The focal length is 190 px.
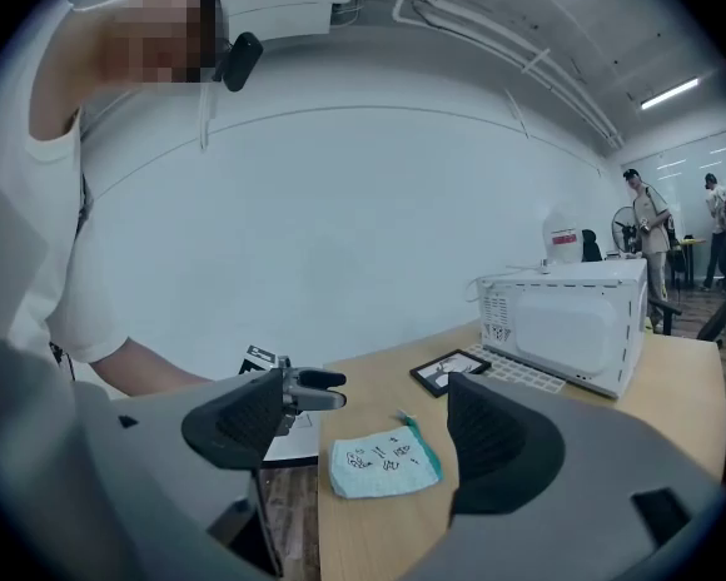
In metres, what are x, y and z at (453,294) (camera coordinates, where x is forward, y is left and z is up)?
(1.032, -0.523, -0.028)

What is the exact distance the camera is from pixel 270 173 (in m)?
0.84

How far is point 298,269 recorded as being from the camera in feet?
2.92

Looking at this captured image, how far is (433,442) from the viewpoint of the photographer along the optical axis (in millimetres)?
318

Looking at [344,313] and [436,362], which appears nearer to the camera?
[436,362]

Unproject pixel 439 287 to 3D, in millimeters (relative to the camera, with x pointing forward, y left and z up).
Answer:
(1015, -430, 15)

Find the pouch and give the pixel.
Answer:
(383, 463)

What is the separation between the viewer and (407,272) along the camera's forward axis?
0.98 m

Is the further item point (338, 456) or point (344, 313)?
point (344, 313)

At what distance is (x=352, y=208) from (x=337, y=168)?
247 mm

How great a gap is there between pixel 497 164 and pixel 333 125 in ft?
3.91

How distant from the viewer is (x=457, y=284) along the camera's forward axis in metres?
1.03

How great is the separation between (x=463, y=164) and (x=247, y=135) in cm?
136.3

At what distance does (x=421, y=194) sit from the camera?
97.4cm

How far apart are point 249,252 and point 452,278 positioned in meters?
1.10

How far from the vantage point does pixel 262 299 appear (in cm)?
87.0

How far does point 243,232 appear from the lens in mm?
835

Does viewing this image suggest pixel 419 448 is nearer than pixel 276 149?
Yes
